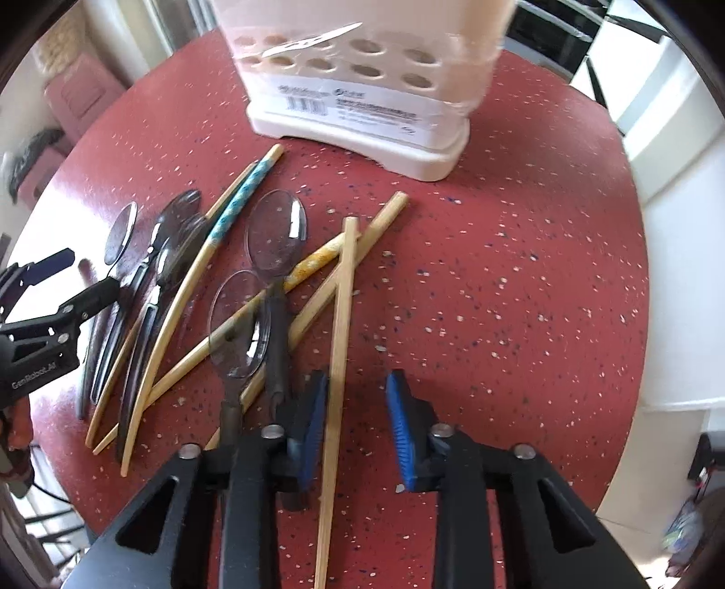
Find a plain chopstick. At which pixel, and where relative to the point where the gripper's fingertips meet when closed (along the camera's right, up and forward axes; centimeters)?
[340,326], offset (-0.7, 2.9, -1.0)

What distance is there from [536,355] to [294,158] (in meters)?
0.182

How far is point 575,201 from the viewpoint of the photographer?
0.149 metres

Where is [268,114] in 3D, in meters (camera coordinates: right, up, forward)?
(-0.054, 0.122, 0.137)

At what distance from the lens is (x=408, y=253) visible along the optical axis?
137mm

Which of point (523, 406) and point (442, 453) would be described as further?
point (523, 406)

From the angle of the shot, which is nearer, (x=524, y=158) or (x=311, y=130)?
(x=311, y=130)

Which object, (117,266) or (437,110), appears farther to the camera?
(117,266)

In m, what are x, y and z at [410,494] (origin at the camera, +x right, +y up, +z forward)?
(0.026, -0.087, 0.108)

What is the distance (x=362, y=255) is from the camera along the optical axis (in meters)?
0.135

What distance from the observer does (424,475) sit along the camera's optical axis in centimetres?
6.4

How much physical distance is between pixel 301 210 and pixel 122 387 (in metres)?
0.153

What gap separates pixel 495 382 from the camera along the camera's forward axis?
121 mm

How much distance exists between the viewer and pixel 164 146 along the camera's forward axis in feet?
0.552

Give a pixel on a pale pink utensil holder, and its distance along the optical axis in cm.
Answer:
(363, 86), 9.4 cm

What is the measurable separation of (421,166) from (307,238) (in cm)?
7.2

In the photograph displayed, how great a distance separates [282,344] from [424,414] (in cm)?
6.9

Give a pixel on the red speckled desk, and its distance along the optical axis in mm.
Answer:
(521, 281), 133 mm

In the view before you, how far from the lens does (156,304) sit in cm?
13.1

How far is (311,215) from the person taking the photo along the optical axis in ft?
0.470
